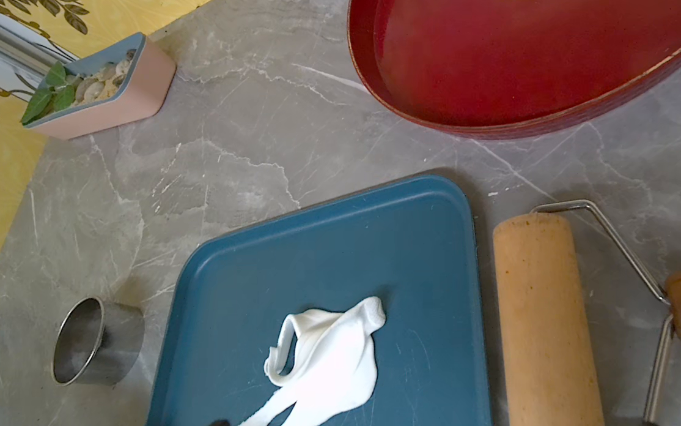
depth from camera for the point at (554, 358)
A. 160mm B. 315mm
A
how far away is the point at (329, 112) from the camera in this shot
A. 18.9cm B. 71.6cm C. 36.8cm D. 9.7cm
C
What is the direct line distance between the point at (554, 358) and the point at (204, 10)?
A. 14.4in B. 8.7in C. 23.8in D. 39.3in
C
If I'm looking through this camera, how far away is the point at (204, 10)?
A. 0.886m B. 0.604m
B
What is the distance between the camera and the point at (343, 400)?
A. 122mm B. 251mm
B
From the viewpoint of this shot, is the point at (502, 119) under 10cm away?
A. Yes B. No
B
